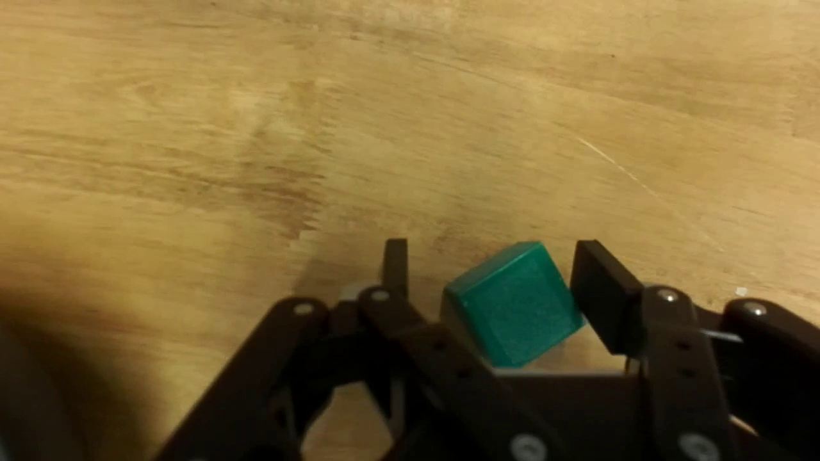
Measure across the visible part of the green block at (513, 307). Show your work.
Physical size ≈ 3.7 cm
Endpoints: (469, 334), (562, 278)
Size in the image = sqrt((562 - 469)^2 + (334 - 278)^2) = 109 px
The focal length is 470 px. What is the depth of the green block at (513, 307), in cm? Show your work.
Depth = focal length * physical size / size in the image = 470 * 3.7 / 109 = 16.0 cm
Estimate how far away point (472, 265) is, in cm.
18.7
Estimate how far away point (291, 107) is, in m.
0.183
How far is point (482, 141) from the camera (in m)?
0.190
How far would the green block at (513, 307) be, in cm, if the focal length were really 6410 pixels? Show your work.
Depth = focal length * physical size / size in the image = 6410 * 3.7 / 109 = 217.6 cm
